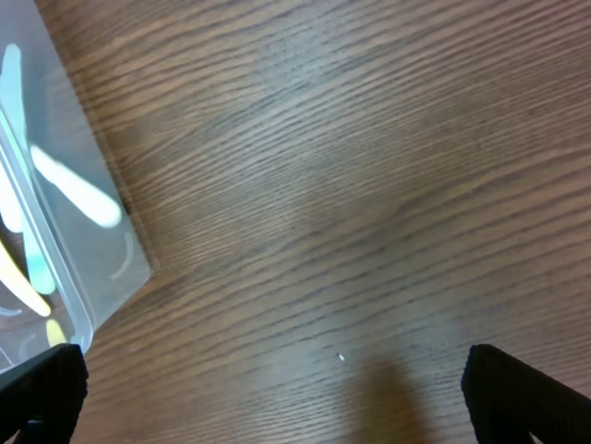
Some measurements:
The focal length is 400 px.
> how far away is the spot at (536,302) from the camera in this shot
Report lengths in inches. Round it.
about 10 inches
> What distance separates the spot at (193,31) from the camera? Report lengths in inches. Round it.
about 10 inches
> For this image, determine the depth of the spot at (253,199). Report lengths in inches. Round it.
about 11 inches
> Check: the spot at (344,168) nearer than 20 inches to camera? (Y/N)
Y
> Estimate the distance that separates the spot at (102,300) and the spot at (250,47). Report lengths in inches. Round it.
about 8 inches
